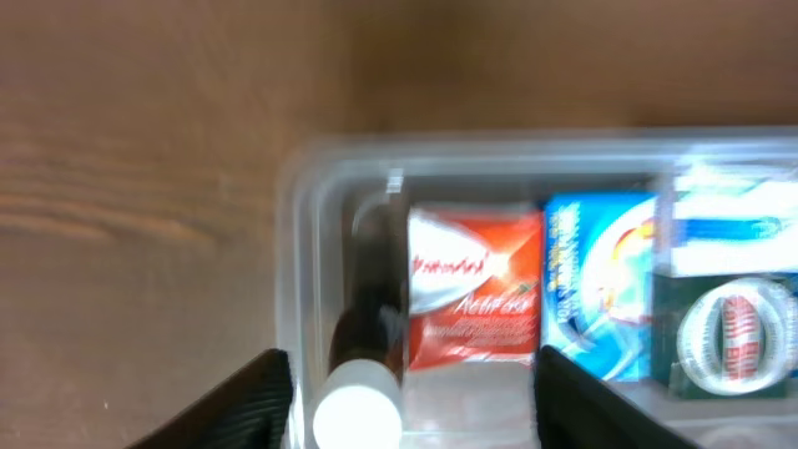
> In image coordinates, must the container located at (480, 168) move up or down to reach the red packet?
down
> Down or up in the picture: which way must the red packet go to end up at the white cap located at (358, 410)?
down
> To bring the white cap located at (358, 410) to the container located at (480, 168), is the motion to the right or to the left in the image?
right
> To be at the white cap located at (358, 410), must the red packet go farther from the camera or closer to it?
closer
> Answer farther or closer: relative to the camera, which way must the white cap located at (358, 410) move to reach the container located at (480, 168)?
farther
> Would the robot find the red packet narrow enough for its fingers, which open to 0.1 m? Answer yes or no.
yes
